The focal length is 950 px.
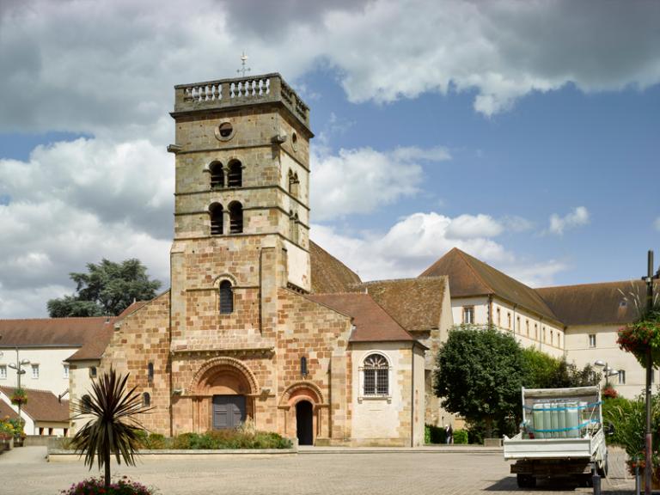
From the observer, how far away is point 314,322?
45719mm

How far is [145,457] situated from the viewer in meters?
34.9

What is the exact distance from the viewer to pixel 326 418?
44.9 m

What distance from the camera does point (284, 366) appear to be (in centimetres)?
4603

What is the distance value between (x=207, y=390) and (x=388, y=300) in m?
14.9

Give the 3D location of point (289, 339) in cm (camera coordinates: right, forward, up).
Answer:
(-197, 4603, -442)

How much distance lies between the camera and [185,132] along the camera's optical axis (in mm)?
49344

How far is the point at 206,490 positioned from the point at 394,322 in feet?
82.3

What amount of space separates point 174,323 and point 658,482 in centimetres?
3296

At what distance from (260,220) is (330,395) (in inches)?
366

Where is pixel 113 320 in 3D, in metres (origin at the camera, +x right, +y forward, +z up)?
(-15.45, 67.94, -5.17)

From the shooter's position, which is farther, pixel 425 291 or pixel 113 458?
pixel 425 291

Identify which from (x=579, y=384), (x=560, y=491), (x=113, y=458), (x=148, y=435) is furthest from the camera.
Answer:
(x=579, y=384)

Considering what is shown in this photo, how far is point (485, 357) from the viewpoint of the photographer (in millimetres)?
51281

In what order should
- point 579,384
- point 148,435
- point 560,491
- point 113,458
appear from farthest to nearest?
point 579,384
point 148,435
point 113,458
point 560,491

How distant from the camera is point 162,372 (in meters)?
47.4

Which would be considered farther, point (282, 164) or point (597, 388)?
point (282, 164)

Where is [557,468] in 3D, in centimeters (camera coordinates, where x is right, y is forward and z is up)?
(492, 2064, -479)

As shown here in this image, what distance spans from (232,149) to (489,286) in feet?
102

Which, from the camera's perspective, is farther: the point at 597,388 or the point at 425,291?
the point at 425,291

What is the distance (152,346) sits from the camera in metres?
47.7

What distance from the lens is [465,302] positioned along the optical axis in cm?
7288

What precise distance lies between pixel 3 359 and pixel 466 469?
6021 centimetres
